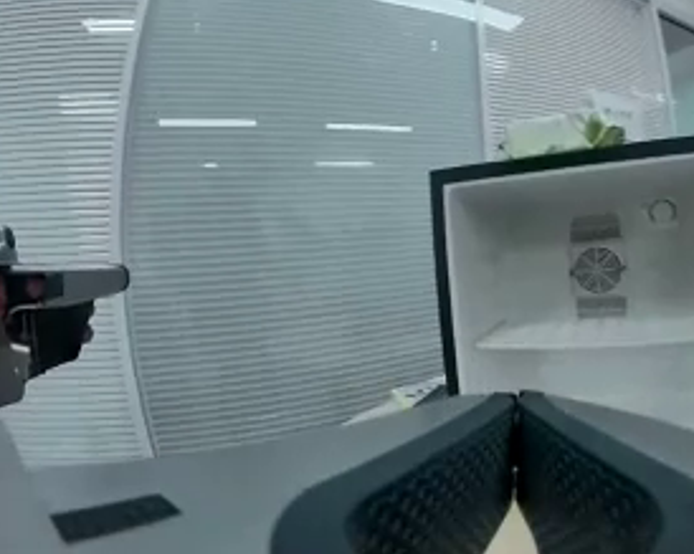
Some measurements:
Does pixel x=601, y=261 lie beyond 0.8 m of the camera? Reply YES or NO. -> NO
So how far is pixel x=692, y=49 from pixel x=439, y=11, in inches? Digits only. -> 70.6
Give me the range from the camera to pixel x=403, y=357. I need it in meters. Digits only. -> 1.211
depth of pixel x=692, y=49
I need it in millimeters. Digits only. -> 1393
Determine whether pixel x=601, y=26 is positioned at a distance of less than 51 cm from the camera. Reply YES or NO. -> NO
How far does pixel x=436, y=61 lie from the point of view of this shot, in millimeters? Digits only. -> 1169
